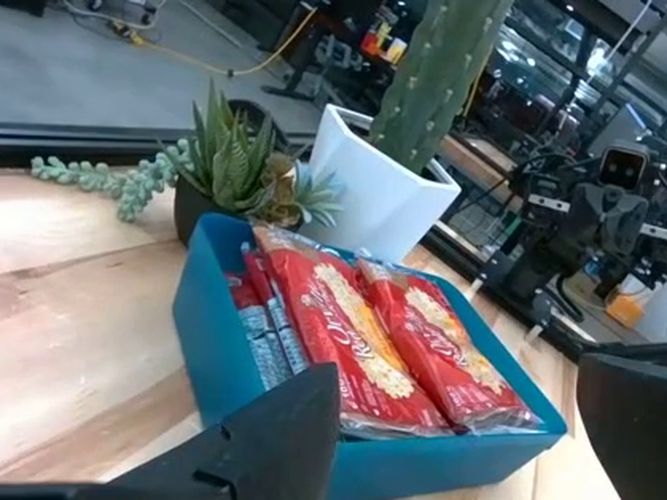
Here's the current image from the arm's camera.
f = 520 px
Relative to my fingers, the tray @ 214,359 is on my left.
Only counting the approach direction, the tray @ 214,359 is forward of the fingertip plane by 0.160 m.
